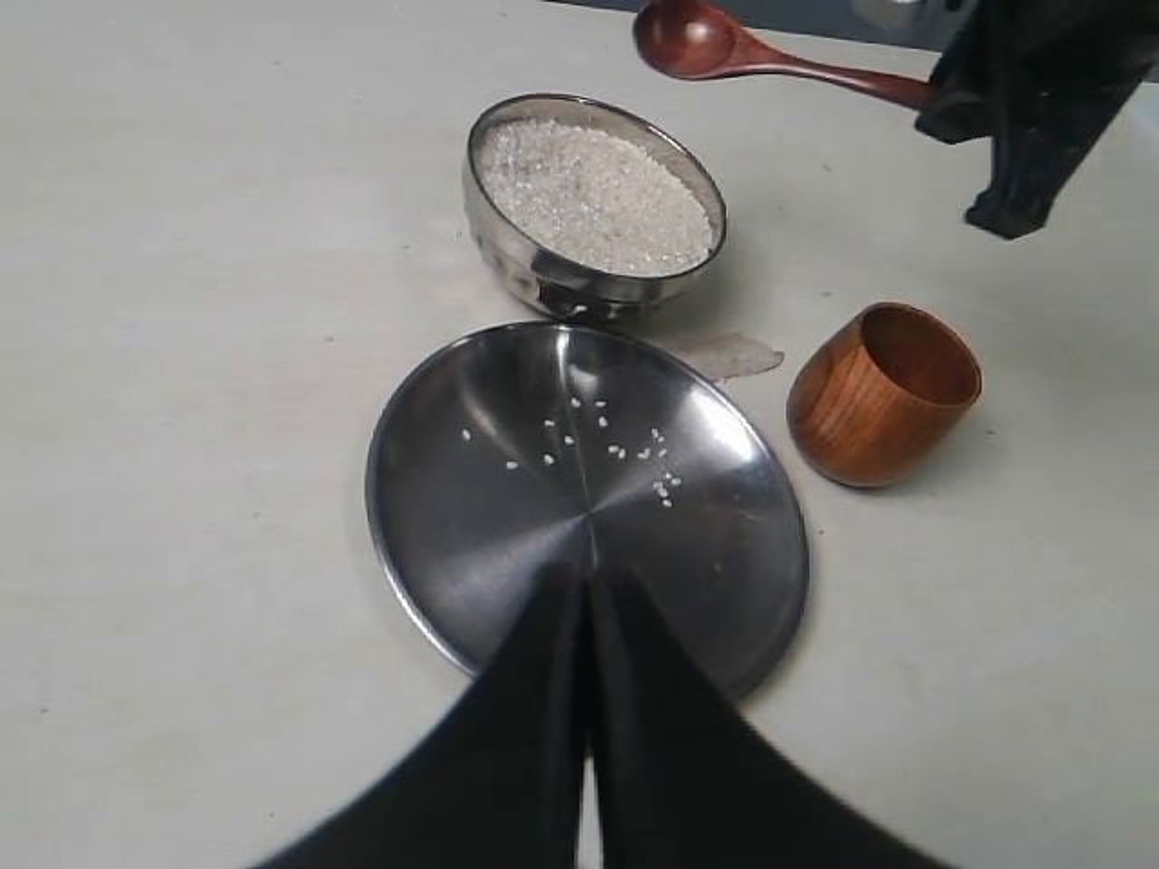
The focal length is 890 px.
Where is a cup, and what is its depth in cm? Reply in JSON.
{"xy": [888, 388], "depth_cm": 42.1}
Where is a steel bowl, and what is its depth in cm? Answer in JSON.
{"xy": [569, 290], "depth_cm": 42.2}
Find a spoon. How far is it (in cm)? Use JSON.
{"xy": [690, 40], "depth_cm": 38.7}
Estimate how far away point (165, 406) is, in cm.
36.9
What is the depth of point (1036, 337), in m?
0.63
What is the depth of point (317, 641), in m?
0.33
